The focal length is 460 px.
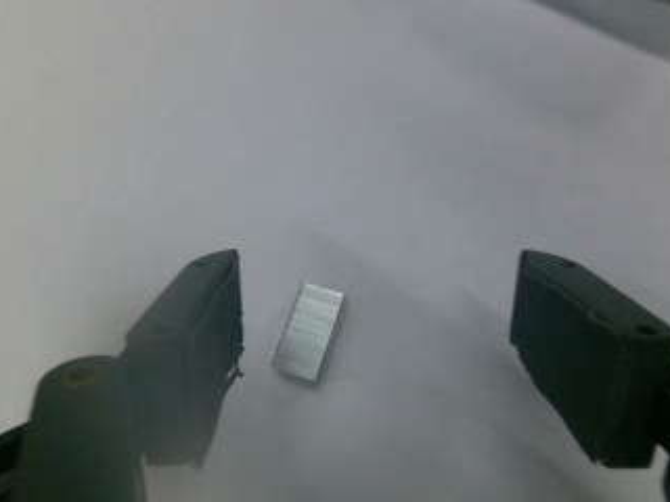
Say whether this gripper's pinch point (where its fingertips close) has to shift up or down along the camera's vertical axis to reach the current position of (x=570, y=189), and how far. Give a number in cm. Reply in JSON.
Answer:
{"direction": "up", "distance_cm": 2.5}

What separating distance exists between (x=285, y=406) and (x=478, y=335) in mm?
55

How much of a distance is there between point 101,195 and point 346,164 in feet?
0.281

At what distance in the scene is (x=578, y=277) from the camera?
0.081 metres

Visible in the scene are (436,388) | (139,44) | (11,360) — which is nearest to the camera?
(436,388)

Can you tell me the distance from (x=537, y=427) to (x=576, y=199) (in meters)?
0.065

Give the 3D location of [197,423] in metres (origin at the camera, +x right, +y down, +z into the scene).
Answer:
(-0.021, 0.026, 0.068)

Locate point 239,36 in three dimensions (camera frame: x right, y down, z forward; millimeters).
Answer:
(-37, -83, 176)

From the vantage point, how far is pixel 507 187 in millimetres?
137

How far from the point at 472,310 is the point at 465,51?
0.092 m

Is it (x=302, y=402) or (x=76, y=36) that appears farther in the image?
(x=76, y=36)

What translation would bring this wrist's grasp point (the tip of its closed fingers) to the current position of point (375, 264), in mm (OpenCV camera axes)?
(3, -2, 21)

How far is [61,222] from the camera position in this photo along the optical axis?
0.156 metres

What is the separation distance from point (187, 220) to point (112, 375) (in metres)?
0.094

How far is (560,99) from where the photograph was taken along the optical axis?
0.145m

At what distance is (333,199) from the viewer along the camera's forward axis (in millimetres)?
144

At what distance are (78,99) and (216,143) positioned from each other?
0.065 m

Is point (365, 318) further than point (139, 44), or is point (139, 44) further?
point (139, 44)

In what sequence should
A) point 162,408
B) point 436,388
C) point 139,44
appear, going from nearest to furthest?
1. point 162,408
2. point 436,388
3. point 139,44

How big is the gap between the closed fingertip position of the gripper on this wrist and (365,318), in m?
0.021

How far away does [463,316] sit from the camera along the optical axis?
125 millimetres

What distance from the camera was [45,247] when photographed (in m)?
0.153

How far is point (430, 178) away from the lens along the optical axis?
5.57 inches

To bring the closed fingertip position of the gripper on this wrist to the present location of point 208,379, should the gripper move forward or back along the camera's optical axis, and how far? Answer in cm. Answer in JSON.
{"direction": "back", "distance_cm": 3.8}

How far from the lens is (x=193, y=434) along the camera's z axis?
0.067 metres

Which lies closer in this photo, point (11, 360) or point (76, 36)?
point (11, 360)

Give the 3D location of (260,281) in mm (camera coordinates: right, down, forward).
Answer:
(-22, 9, 137)
